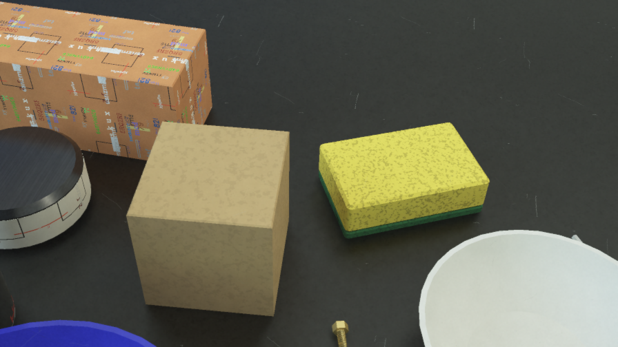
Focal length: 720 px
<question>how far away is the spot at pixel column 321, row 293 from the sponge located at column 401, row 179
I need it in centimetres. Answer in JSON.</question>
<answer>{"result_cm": 9.0}</answer>
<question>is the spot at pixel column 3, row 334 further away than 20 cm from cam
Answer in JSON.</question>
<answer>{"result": true}</answer>
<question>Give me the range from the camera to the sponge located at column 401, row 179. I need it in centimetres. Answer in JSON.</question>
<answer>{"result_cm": 45.9}</answer>
